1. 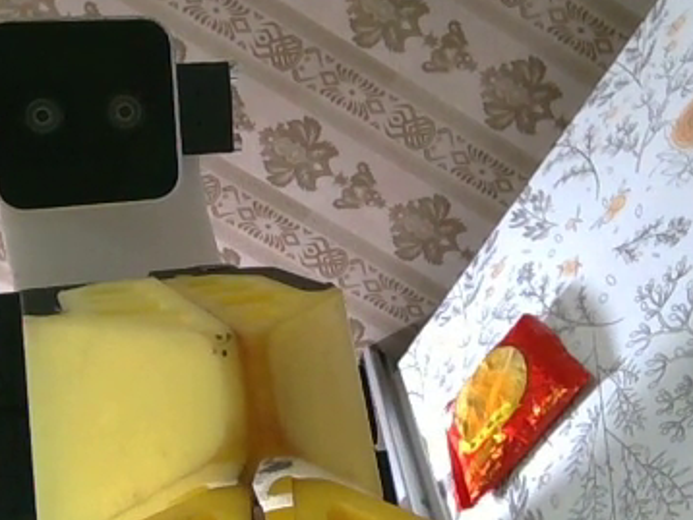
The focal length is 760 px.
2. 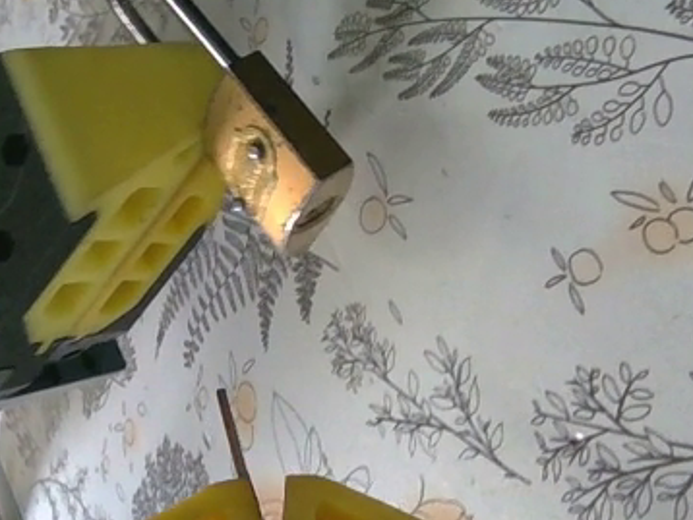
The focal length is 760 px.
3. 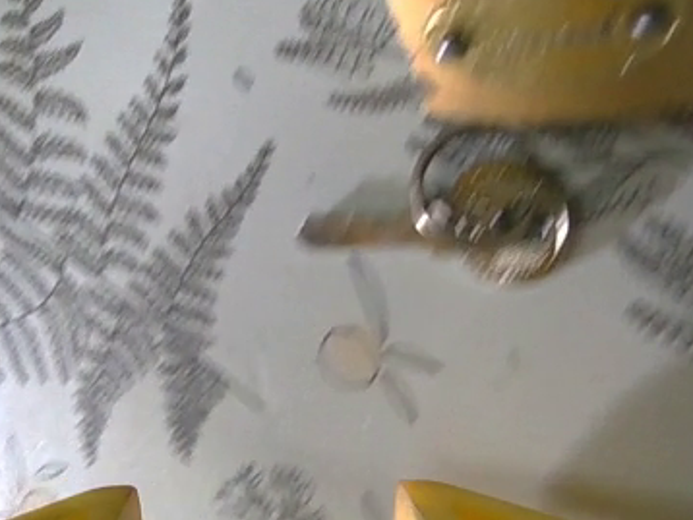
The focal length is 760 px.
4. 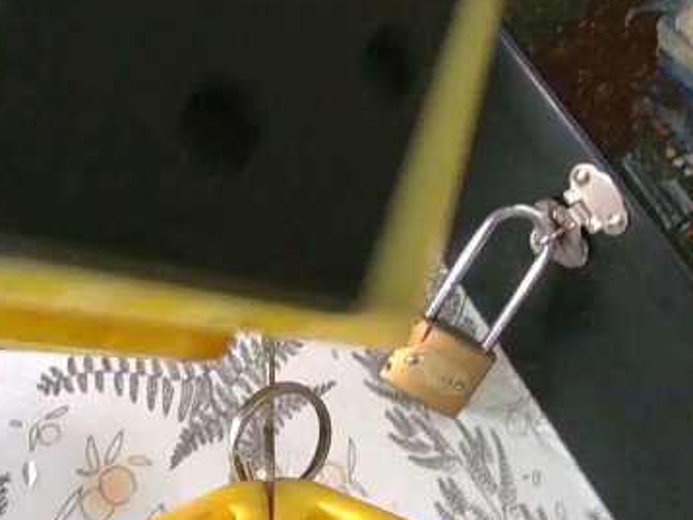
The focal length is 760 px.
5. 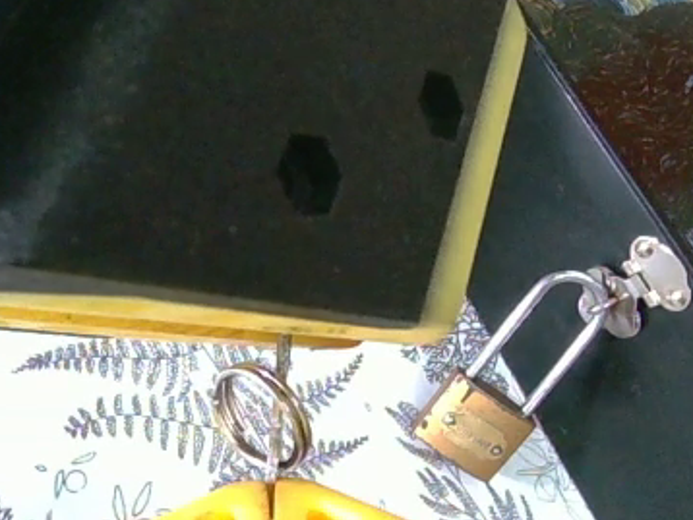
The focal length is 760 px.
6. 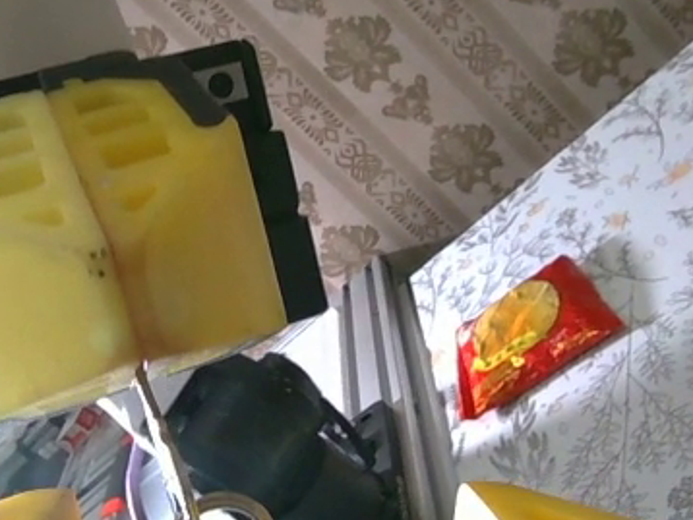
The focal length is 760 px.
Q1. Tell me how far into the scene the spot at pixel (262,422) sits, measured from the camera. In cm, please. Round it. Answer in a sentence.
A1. The camera is separated from the spot at pixel (262,422) by 40 centimeters.

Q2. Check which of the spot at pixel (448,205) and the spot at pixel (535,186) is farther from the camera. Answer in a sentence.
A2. Between the spot at pixel (448,205) and the spot at pixel (535,186), the one lying at greater depth is the spot at pixel (448,205).

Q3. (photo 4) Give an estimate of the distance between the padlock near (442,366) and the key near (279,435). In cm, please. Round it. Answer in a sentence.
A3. The vector from the padlock near (442,366) to the key near (279,435) has a length of 6 centimeters.

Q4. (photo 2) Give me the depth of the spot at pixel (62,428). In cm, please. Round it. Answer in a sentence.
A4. The camera depth at the spot at pixel (62,428) is 32 centimeters.

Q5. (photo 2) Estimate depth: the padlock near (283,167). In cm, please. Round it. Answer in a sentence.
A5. The padlock near (283,167) has a depth from the camera of 12 centimeters.

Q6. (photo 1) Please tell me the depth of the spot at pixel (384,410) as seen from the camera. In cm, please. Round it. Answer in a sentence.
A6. From the lens, the spot at pixel (384,410) is about 63 centimeters away.

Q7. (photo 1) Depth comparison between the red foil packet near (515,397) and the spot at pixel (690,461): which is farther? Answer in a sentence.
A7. Of the red foil packet near (515,397) and the spot at pixel (690,461), the more distant from the viewpoint is the red foil packet near (515,397).

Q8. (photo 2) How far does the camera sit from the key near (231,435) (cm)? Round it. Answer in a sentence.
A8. The distance from the camera to the key near (231,435) is 19 centimeters.

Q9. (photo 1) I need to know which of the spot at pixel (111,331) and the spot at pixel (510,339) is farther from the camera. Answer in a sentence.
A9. When the spot at pixel (111,331) and the spot at pixel (510,339) are compared by camera distance, the farther is the spot at pixel (510,339).

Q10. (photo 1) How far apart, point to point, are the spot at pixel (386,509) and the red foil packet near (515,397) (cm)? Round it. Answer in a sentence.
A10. The red foil packet near (515,397) lies at a distance from the spot at pixel (386,509) of about 37 centimeters.

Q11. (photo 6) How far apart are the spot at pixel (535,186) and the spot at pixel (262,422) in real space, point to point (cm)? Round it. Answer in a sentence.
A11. As the crow flies, the spot at pixel (535,186) to the spot at pixel (262,422) is 32 centimeters.

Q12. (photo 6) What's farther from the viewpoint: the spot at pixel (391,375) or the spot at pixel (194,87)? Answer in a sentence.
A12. Checking the spot at pixel (391,375) against the spot at pixel (194,87), the farther from the camera turns out to be the spot at pixel (391,375).

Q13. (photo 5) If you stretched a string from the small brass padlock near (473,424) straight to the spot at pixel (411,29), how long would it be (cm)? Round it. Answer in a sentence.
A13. The distance from the small brass padlock near (473,424) to the spot at pixel (411,29) is 20 centimeters.

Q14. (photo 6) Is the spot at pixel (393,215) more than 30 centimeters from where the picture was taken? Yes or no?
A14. yes

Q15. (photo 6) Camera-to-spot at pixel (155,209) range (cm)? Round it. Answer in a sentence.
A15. The spot at pixel (155,209) lies at roughly 9 centimeters from the camera.

